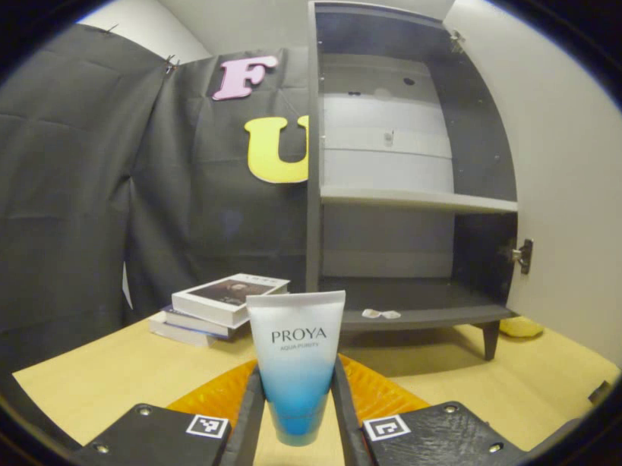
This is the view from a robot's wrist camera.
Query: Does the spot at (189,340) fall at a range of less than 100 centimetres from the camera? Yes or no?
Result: yes
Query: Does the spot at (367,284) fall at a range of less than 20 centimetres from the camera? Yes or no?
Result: no
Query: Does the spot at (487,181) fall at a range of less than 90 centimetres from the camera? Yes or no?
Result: yes
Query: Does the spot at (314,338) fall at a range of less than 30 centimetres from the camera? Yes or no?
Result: yes
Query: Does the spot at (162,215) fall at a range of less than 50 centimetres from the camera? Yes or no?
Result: no
